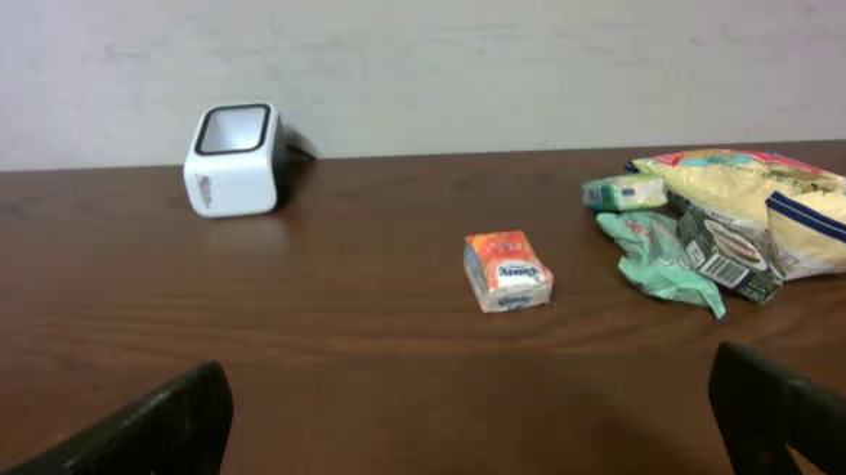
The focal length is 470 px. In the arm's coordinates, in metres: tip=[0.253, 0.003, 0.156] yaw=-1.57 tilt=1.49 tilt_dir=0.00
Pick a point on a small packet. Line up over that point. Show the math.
Small packet: pixel (510, 277)
Spot straight below the gripper: below the picture
Error right in the picture ≈ 0.032 m
Error up in the picture ≈ 0.222 m
Picture right, in the arm's axes = (cos(yaw), sin(yaw)) = (cos(-1.57), sin(-1.57)) = (0.001, -1.000)
Picture up, in the arm's axes = (-sin(yaw), cos(yaw)) = (1.000, 0.001)
Move = error right · picture right + error up · picture up = 0.032 · (0.001, -1.000) + 0.222 · (1.000, 0.001) = (0.222, -0.032) m
New position = tip + move = (0.253, 0.003) + (0.222, -0.032) = (0.475, -0.029) m
Length of the move = √(0.222² + (-0.032)²) = 0.224 m
Lined up before moving (within 0.02 m)? 0.224 ≥ 0.02, so no
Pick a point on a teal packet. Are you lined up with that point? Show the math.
Teal packet: pixel (655, 267)
Spot straight below the gripper: below the picture
Error right in the picture ≈ 0.146 m
Error up in the picture ≈ 0.237 m
Picture right, in the arm's axes = (cos(yaw), sin(yaw)) = (cos(-1.57), sin(-1.57)) = (0.001, -1.000)
Picture up, in the arm's axes = (-sin(yaw), cos(yaw)) = (1.000, 0.001)
Move = error right · picture right + error up · picture up = 0.146 · (0.001, -1.000) + 0.237 · (1.000, 0.001) = (0.237, -0.146) m
New position = tip + move = (0.253, 0.003) + (0.237, -0.146) = (0.490, -0.143) m
Length of the move = √(0.237² + (-0.146)²) = 0.278 m
Lined up (within 0.02 m)? 0.278 ≥ 0.02, so no
